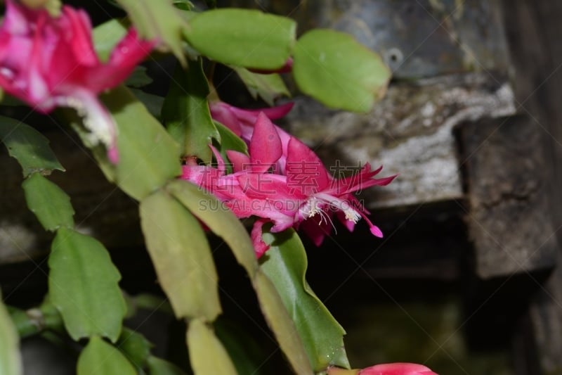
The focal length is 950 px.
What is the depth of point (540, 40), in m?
0.540
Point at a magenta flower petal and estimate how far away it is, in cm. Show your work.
Location: (264, 145)
Endpoints: (263, 172), (265, 115)
Apparent span = √((265 − 263)² + (172 − 115)²) = 57 px
Real span ≈ 1.7 cm
Distance = focal length × real span / apparent span = 950 × 1.7 / 57 = 28.3 cm
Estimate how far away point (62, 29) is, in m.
0.235
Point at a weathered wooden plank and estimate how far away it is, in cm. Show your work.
Location: (508, 196)
Endpoints: (498, 119), (516, 272)
Apparent span = √((516 − 498)² + (272 − 119)²) = 154 px
Real span ≈ 7.2 cm
Distance = focal length × real span / apparent span = 950 × 7.2 / 154 = 44.4 cm
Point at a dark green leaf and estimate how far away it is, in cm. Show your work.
Location: (303, 301)
Endpoints: (271, 233), (333, 364)
Apparent span = √((333 − 271)² + (364 − 233)²) = 145 px
Real span ≈ 4.5 cm
Distance = focal length × real span / apparent span = 950 × 4.5 / 145 = 29.5 cm
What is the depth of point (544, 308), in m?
0.510
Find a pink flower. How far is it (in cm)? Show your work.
Location: (285, 186)
Endpoints: (186, 165), (380, 231)
Apparent span = √((380 − 186)² + (231 − 165)²) = 205 px
Real span ≈ 6.3 cm
Distance = focal length × real span / apparent span = 950 × 6.3 / 205 = 29.2 cm
